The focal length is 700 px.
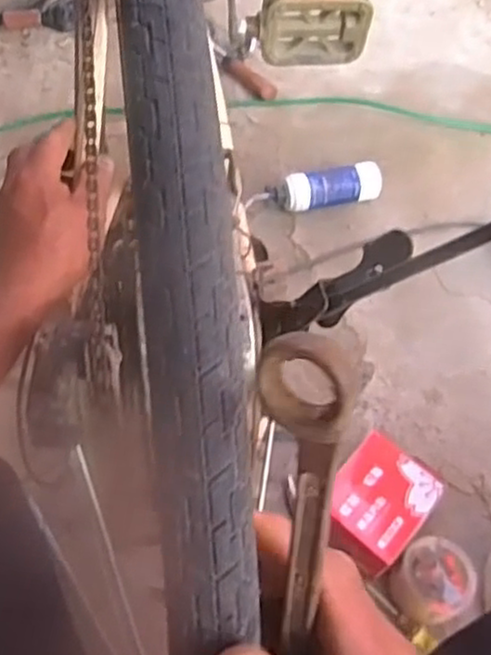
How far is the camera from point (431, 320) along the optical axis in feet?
3.491

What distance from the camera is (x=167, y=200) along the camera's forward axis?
0.220 m

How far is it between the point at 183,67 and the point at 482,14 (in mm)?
1517

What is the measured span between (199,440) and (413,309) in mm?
877

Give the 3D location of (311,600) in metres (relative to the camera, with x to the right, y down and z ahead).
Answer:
(0.023, 0.094, 0.252)

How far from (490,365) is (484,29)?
855 mm

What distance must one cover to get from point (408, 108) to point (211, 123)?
4.039ft

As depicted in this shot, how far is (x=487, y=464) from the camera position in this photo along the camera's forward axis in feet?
3.110

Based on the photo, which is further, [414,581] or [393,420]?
[393,420]

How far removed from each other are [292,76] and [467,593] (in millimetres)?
985

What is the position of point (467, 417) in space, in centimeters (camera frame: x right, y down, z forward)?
(30.7, 12.4, 99.3)

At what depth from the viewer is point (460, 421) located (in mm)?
991

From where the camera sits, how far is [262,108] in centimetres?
128.1

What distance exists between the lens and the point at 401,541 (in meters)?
0.833

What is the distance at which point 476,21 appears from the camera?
4.946 ft

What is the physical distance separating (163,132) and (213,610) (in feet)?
0.505

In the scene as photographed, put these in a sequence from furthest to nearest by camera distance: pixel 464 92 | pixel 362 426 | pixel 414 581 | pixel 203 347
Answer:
pixel 464 92 > pixel 362 426 > pixel 414 581 > pixel 203 347

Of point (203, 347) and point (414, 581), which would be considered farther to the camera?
point (414, 581)

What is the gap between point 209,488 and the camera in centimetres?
22.1

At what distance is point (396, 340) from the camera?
1043mm

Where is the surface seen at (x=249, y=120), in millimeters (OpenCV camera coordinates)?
(7, -382, 1261)

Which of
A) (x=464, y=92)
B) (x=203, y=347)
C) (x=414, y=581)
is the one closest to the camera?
(x=203, y=347)

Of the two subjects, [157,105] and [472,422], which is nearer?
[157,105]
